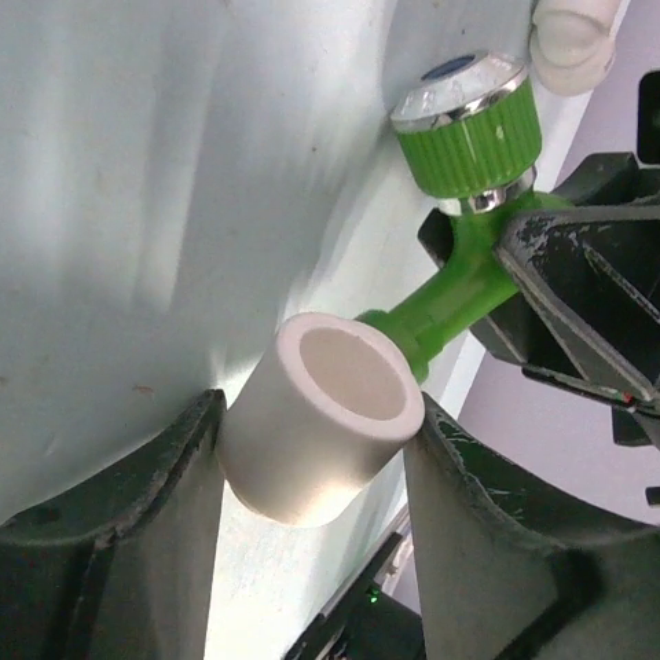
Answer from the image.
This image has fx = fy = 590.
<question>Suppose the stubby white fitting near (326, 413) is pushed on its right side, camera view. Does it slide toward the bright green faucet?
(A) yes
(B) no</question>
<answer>(B) no</answer>
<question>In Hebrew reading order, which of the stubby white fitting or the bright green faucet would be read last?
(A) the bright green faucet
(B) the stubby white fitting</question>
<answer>(B) the stubby white fitting</answer>
